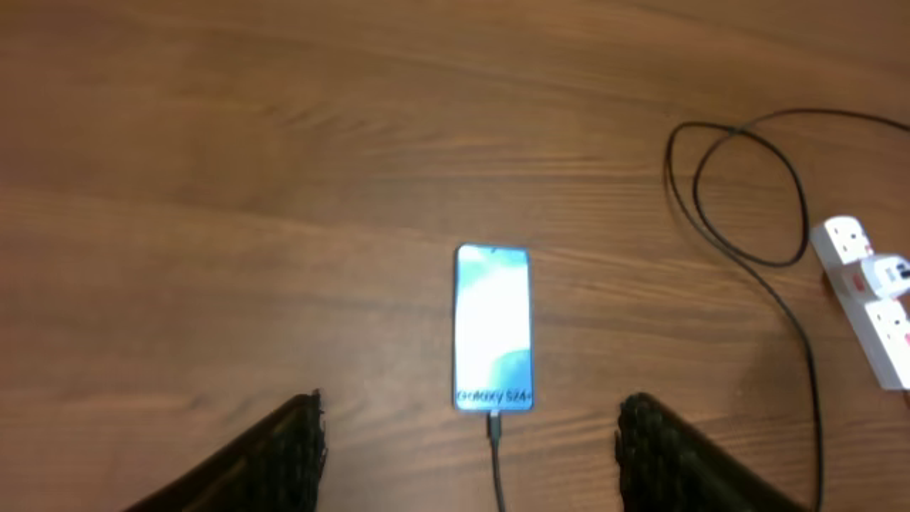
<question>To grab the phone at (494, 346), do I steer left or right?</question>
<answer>right</answer>
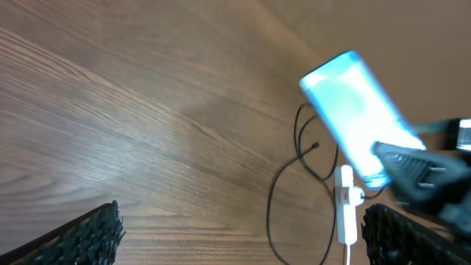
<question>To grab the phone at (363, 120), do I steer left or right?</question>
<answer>right</answer>
